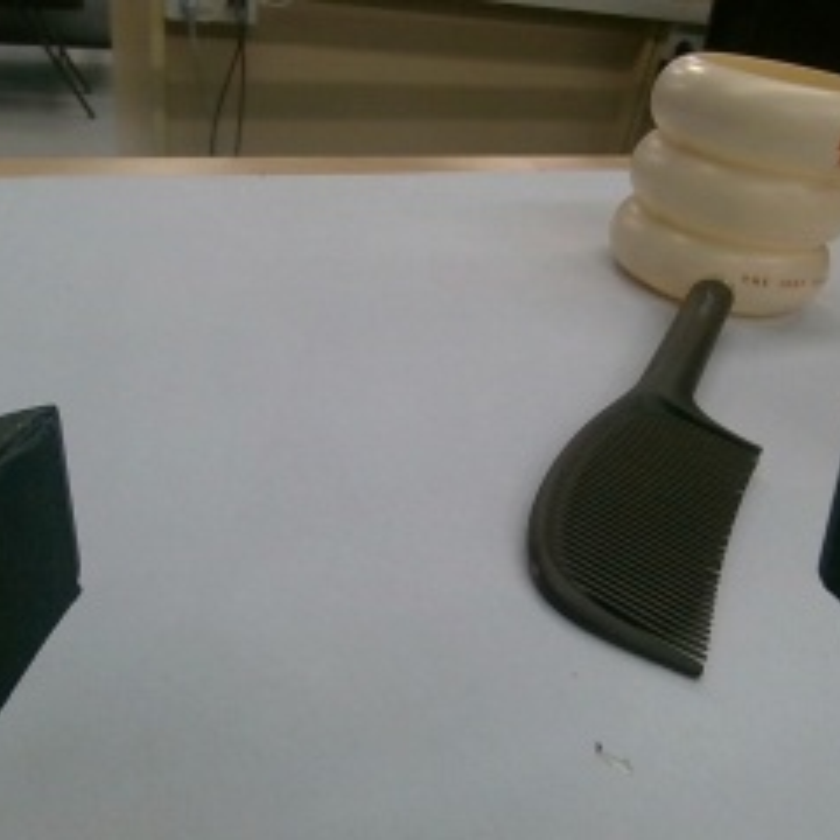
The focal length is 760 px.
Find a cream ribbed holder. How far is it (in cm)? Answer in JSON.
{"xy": [768, 138], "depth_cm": 30.6}
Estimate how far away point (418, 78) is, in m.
1.670
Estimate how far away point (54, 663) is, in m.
0.161
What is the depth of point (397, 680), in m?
0.169
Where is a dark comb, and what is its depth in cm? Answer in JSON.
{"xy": [652, 467], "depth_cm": 23.3}
